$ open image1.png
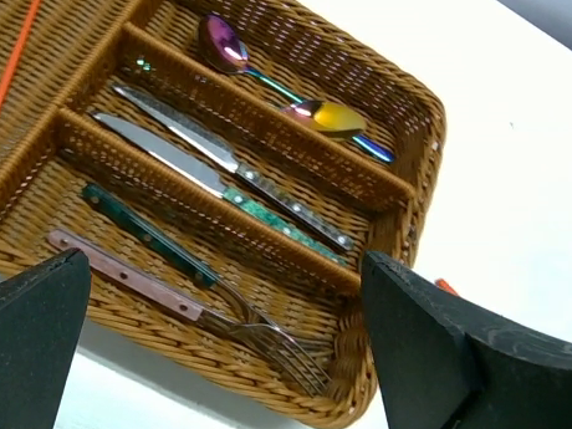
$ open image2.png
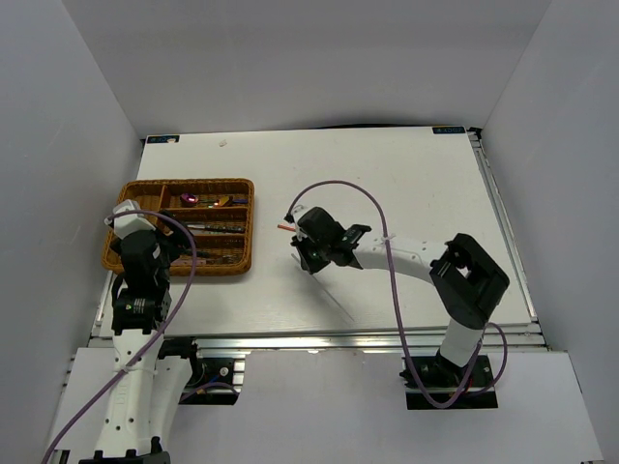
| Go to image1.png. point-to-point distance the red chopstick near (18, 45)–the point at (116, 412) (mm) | 275 |
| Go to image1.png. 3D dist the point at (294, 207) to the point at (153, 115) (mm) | 134 |
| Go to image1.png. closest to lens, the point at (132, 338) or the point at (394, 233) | point at (132, 338) |
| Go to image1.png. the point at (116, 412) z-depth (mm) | 315 |
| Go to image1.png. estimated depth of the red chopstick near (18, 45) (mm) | 345 |
